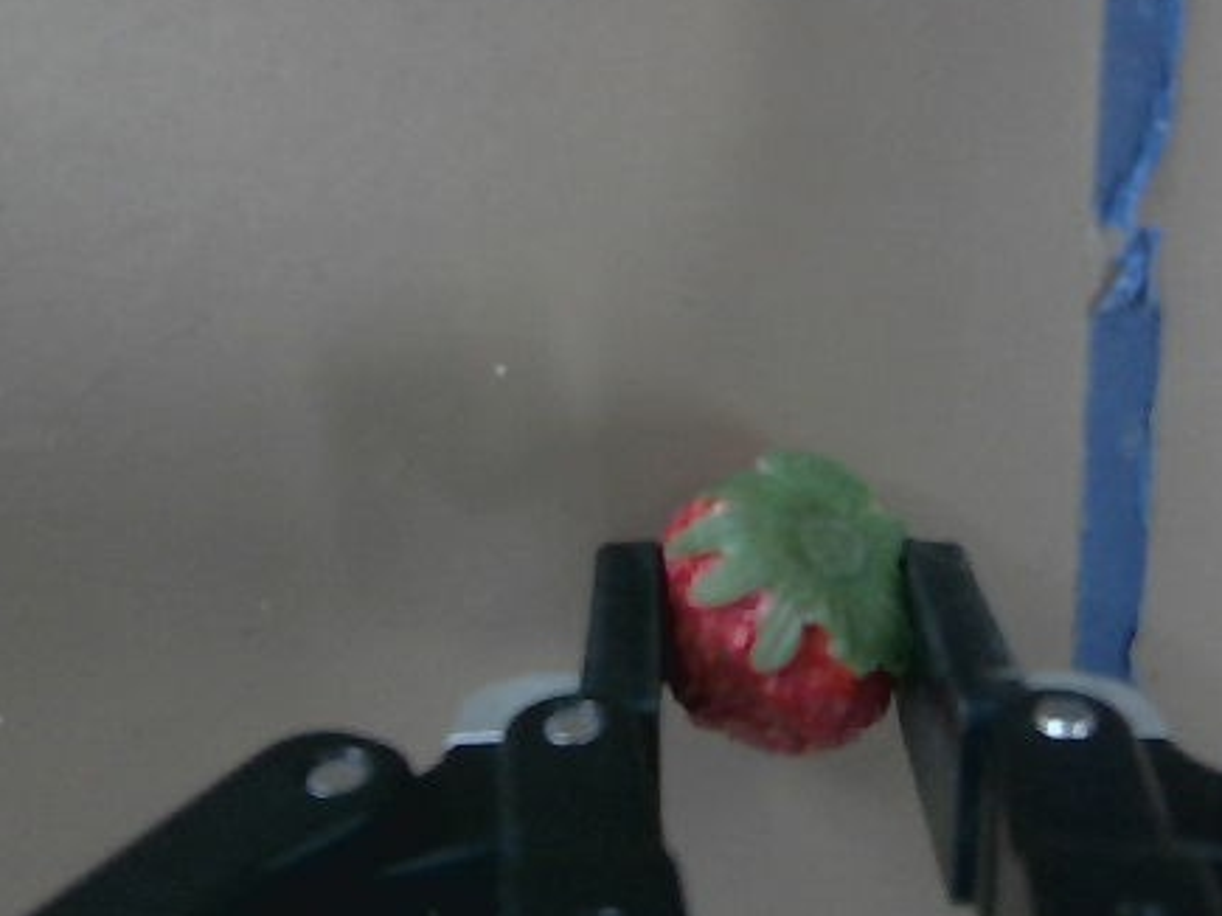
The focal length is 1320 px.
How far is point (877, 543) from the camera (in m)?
0.149
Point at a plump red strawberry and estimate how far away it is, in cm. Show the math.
Position in the image: (787, 554)
Endpoints: (779, 453), (795, 751)
Apparent size = √((795 - 779)² + (751 - 453)²) = 298 px
Physical size ≈ 3.4 cm
Distance = focal length · physical size / apparent size = 1320 · 3.4 / 298 = 15.1 cm
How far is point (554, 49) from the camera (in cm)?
14.1
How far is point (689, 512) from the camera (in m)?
0.149
